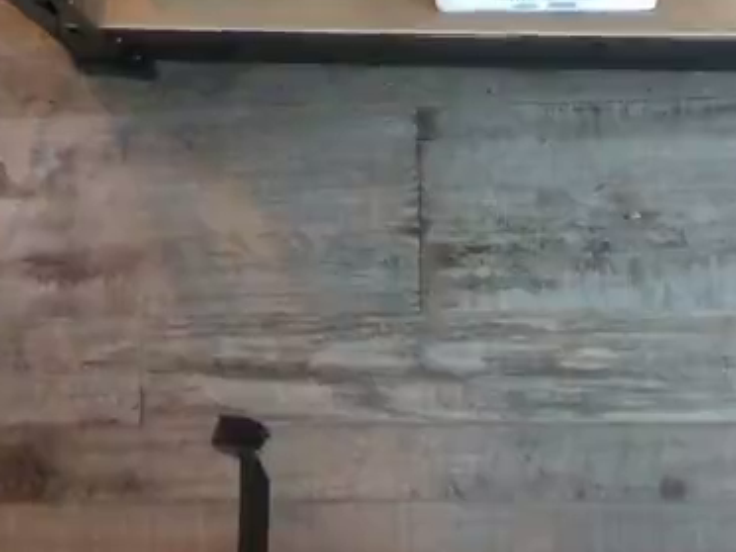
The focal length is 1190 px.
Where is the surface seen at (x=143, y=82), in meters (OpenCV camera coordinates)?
(-0.145, -0.126, 0.793)

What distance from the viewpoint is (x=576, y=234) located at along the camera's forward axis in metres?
0.746

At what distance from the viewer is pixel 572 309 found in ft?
2.432

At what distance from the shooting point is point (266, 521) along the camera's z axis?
0.754m

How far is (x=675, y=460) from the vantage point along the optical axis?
724 millimetres

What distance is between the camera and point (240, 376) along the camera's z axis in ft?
2.510

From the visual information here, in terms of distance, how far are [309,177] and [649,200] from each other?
218mm

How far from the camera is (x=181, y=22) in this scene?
71.0 centimetres

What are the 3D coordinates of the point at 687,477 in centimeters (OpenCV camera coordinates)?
(19.7, 12.4, 72.2)

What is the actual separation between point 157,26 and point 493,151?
0.715 ft

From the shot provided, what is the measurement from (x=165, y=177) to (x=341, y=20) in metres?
0.167

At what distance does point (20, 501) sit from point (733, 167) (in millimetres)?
497

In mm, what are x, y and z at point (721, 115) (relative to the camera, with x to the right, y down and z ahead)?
(224, -102, 744)

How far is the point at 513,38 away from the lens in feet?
2.294

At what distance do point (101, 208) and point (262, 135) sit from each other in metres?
0.114

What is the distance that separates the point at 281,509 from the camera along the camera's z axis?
754mm

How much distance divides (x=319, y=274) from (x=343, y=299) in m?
0.023

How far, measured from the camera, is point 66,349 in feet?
2.564
